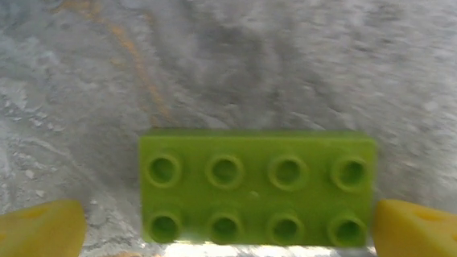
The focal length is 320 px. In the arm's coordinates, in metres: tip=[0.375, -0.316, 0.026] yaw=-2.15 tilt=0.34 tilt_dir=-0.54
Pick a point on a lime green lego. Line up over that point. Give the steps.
Lime green lego: at (257, 186)
Spot straight below the gripper: (227, 217)
Offset right in the picture ≈ 0.008 m
Offset up in the picture ≈ 0.014 m
Picture right, in the arm's axes = (cos(yaw), sin(yaw)) = (cos(-2.15), sin(-2.15)) = (-0.547, -0.837)
Picture up, in the arm's axes = (-sin(yaw), cos(yaw)) = (0.837, -0.547)
Move = offset right × picture right + offset up × picture up = 0.008 × (-0.547, -0.837) + 0.014 × (0.837, -0.547) = (0.007, -0.014) m
Target = tip + move = (0.375, -0.316) + (0.007, -0.014) = (0.382, -0.330) m
Length of the move = √(0.007² + (-0.014)²) = 0.016 m
Lined up before moving (within 0.02 m)? 0.016 < 0.02, so yes
